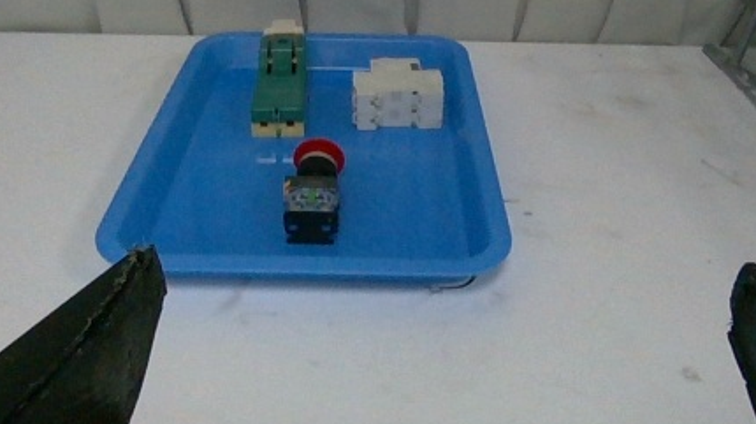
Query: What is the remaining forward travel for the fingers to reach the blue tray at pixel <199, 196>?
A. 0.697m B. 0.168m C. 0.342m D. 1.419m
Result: C
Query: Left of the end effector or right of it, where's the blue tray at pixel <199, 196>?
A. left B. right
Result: A
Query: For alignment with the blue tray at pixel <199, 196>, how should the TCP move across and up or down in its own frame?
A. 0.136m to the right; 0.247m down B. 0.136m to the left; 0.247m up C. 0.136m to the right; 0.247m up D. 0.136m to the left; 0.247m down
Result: D
